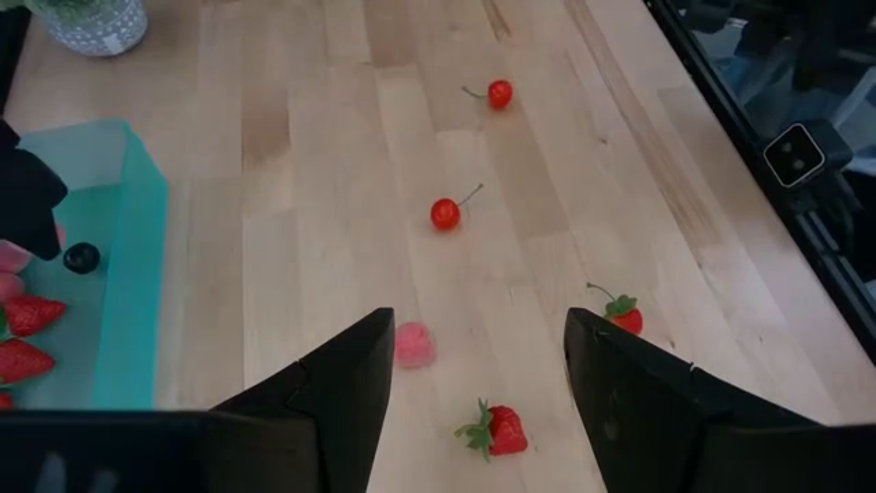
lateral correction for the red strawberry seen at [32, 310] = left: 32.4 cm
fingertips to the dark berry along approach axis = 24.1 cm
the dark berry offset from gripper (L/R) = left: 30.6 cm
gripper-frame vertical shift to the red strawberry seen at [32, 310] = down: 10.1 cm
